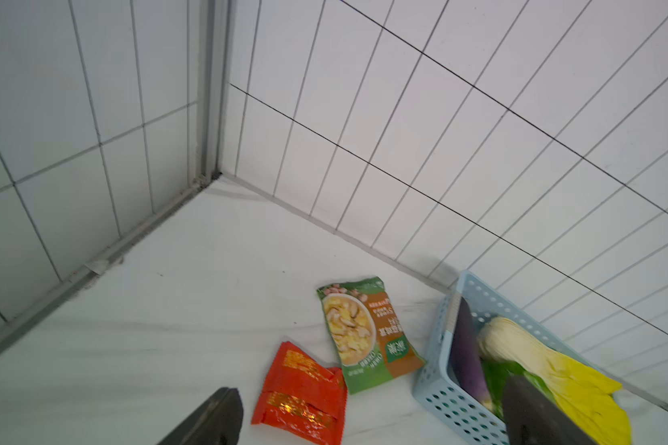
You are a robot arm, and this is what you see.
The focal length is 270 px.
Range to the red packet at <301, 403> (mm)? The camera is 284 millimetres from the red packet at <301, 403>.
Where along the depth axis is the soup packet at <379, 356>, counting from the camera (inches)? About 14.5 inches from the camera.
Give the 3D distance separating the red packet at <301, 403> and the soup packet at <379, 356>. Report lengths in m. It's about 0.124 metres.
